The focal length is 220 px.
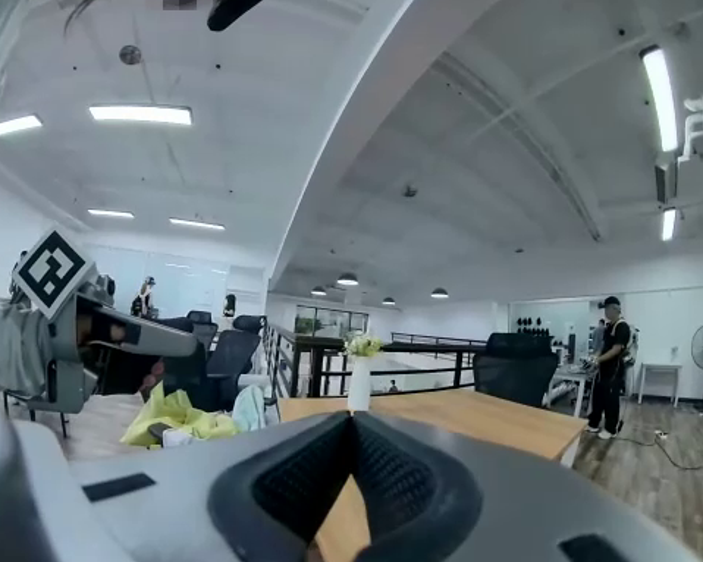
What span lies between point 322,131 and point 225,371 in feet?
9.92

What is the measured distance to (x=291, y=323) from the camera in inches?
257.74

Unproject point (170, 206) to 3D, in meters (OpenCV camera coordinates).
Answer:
(-4.311, -1.875, 4.410)

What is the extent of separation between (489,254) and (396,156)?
4441mm

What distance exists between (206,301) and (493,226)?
693.4cm

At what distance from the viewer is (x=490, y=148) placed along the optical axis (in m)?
2.51

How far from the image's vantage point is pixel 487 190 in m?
3.36

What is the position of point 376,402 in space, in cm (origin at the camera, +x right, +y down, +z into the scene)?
(11.7, 57.5, 95.2)

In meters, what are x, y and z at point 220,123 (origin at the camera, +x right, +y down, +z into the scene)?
(-1.793, -2.202, 2.515)

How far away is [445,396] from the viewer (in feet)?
3.59

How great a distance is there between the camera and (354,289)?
21.556 feet

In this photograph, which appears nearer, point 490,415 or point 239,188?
point 490,415

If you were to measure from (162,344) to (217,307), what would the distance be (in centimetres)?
569.0

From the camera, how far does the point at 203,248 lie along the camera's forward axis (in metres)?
4.82

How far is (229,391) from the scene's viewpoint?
1410 millimetres

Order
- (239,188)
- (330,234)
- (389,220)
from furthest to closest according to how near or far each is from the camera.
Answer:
1. (330,234)
2. (389,220)
3. (239,188)

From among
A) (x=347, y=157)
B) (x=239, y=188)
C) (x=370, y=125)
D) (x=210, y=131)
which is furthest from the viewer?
(x=239, y=188)

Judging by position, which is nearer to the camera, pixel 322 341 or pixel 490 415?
pixel 490 415

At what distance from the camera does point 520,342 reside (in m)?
1.23

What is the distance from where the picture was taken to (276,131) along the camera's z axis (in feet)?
8.91

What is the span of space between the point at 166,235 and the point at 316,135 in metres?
4.33

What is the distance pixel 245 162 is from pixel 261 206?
1.51m

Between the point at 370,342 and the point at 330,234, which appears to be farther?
the point at 330,234
